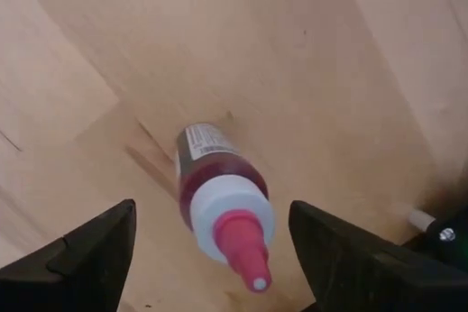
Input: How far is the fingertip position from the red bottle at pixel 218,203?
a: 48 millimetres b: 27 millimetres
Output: b
